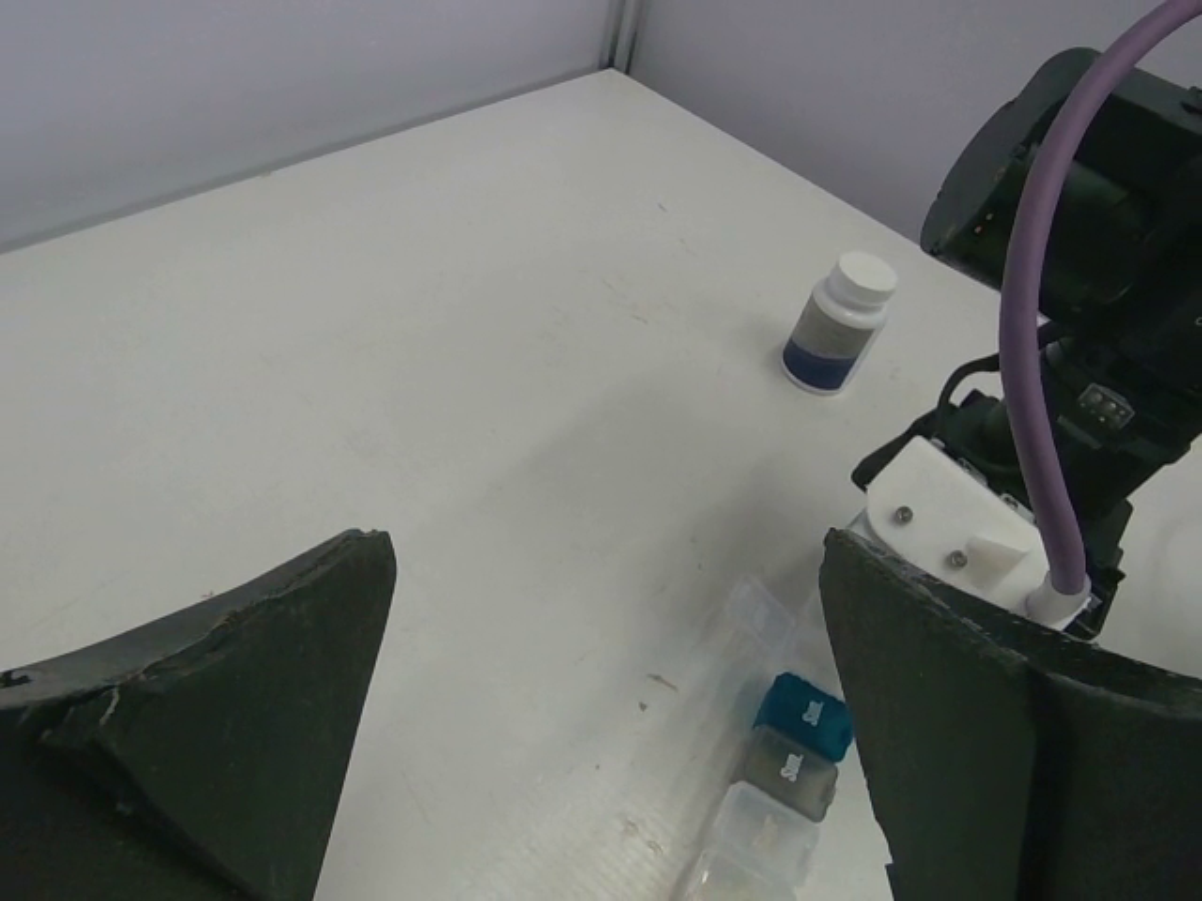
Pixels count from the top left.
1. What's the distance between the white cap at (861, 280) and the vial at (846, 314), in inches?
roughly 0.9 in
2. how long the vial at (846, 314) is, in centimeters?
roughly 9.4 cm
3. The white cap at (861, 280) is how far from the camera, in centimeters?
roughly 44.2 cm
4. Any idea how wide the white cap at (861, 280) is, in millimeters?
roughly 37 mm
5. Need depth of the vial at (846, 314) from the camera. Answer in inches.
roughly 17.8 in
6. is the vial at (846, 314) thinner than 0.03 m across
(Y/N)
N
